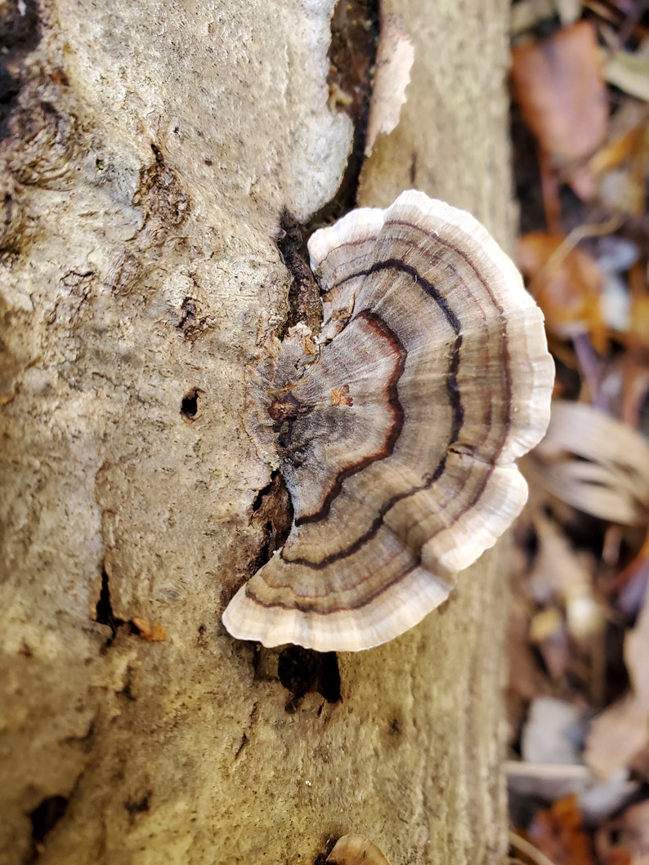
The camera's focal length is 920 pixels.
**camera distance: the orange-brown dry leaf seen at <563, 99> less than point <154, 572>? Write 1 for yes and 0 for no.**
0

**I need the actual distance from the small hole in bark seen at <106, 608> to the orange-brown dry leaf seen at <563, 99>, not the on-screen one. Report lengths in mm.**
~167 millimetres

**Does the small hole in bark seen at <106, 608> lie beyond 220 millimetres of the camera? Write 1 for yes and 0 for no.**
0

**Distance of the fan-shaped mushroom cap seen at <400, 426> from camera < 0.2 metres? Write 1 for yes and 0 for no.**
1

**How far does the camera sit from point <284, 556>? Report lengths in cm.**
~11 centimetres

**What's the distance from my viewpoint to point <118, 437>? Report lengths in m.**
~0.10 metres

